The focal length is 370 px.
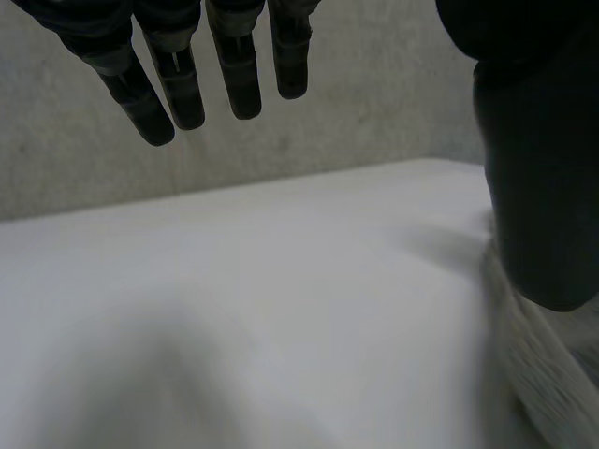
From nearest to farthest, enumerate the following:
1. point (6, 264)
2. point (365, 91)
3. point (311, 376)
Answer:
point (311, 376) → point (6, 264) → point (365, 91)

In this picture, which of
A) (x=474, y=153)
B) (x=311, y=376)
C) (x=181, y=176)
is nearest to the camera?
(x=311, y=376)

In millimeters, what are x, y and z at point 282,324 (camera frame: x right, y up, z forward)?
(-13, -71, 271)

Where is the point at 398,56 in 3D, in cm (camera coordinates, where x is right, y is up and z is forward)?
(21.8, 38.2, 81.5)

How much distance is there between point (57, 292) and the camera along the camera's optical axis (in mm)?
326

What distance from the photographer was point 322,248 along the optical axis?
1.322 ft

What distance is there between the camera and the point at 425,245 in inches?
16.13

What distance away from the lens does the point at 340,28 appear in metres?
0.719

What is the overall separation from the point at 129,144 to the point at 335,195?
13.44 inches

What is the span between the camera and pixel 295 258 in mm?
379

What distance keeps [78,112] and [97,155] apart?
0.214 feet

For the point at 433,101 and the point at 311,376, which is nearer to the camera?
the point at 311,376

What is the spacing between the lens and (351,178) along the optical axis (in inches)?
29.38

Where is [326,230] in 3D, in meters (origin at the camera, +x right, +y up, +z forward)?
(0.032, -0.004, 0.458)

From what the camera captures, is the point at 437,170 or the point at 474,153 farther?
the point at 474,153

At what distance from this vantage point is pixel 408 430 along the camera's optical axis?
7.13 inches

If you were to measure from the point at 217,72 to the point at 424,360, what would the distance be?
56.3cm

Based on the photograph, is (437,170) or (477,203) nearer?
(477,203)

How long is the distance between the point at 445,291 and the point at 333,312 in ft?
0.335

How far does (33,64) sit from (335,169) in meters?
0.550

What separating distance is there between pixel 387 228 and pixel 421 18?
0.614 m

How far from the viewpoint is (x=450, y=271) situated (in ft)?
1.134

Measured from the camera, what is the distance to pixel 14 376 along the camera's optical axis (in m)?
0.228
